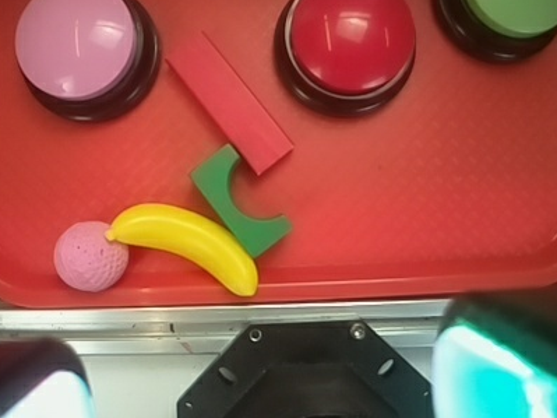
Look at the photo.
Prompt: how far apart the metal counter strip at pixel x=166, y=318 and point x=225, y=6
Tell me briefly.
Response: It's about 7.8 inches.

